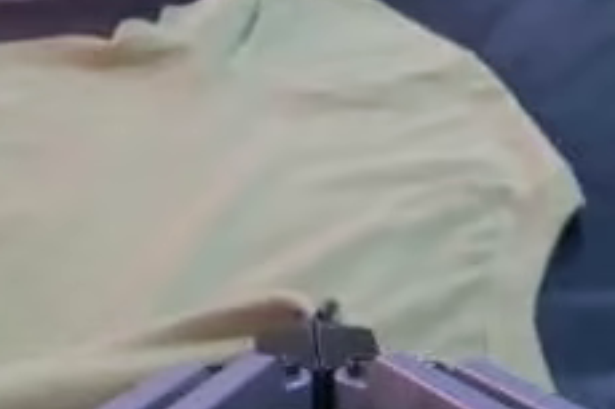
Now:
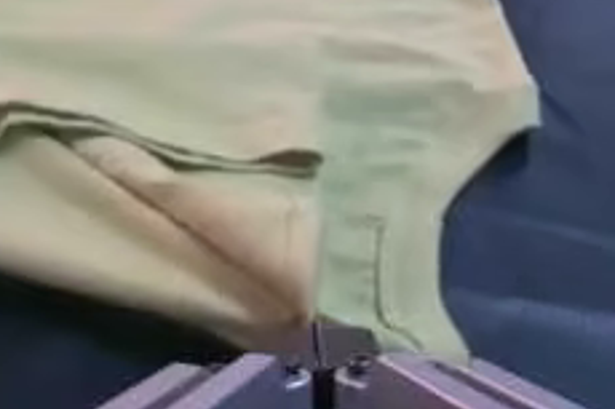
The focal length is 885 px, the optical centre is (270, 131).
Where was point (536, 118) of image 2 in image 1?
[580, 197]
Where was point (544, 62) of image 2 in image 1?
[559, 140]
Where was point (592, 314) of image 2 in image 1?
out of view
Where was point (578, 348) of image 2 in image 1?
out of view
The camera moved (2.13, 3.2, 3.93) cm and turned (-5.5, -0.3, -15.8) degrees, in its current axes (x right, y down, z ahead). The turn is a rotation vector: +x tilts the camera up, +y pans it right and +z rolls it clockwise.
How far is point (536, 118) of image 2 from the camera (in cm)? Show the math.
Same point in image 1: (580, 197)
Lens distortion: small
Without the rotation = (580, 197) rotated by (5.5, 0.3, 15.8) degrees = (565, 195)
Shift in y = 195 - 118 = 77 px
Pixels from centre = 195 - 131 = 64 px
Depth = (focal length * move down - pixels from centre * move ahead) / shift = (885 * 3.2 - 64 * 3.93) / 77 = (2832 - 251.52) / 77 = 2580.48 / 77 = 33.5 cm
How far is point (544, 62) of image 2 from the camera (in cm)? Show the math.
Same point in image 1: (559, 140)
Lens distortion: small
Without the rotation = (559, 140) rotated by (5.5, 0.3, 15.8) degrees = (562, 135)
Shift in y = 135 - 62 = 73 px
Pixels from centre = 135 - 131 = 4 px
Depth = (focal length * move down - pixels from centre * move ahead) / shift = (885 * 3.2 - 4 * 3.93) / 73 = (2832 - 15.72) / 73 = 2816.28 / 73 = 38.6 cm
